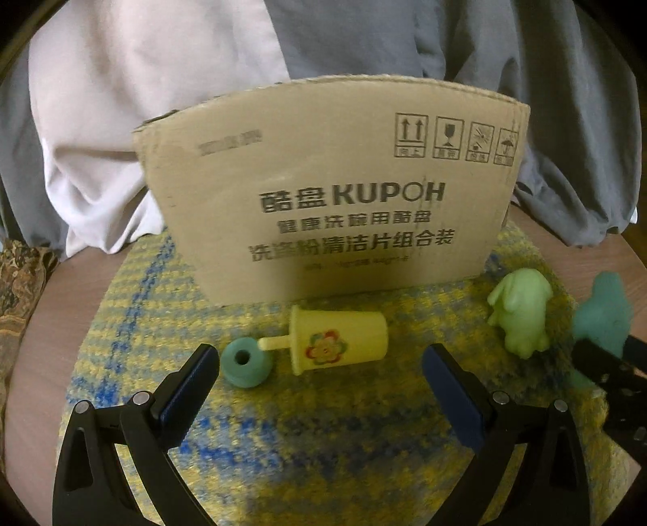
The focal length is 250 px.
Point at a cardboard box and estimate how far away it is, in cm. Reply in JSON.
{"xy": [326, 185], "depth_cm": 12.3}
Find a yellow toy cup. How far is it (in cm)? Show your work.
Pixel: (322, 338)
Edges: (259, 347), (385, 323)
Size in pixels = √((385 − 259)² + (347 − 323)²) = 128 px
Actual size ≈ 7.5 cm
Depth = focal length × actual size ÷ size in pixels = 250 × 7.5 ÷ 128 = 14.6 cm
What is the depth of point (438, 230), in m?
0.147
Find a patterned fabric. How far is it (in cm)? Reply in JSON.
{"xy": [356, 444], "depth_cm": 11.7}
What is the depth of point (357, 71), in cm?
24.8
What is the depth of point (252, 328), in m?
0.182
